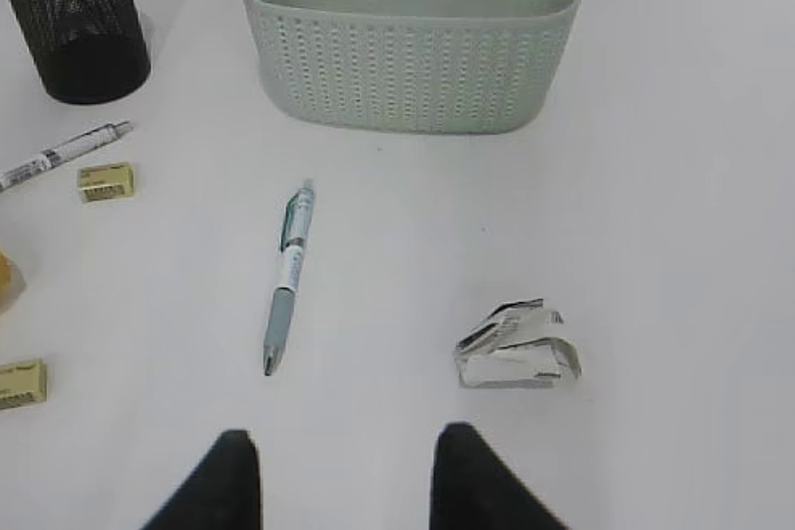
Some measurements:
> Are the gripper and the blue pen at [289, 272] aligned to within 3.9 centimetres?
no
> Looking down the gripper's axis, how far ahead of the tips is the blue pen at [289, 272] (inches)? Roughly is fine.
12
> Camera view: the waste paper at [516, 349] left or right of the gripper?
right
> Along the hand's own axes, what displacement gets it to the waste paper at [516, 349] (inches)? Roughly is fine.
right 4 / down 4 / forward 10
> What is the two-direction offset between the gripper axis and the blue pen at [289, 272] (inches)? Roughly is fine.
left 1 / down 3
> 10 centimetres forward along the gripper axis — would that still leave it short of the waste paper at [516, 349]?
yes
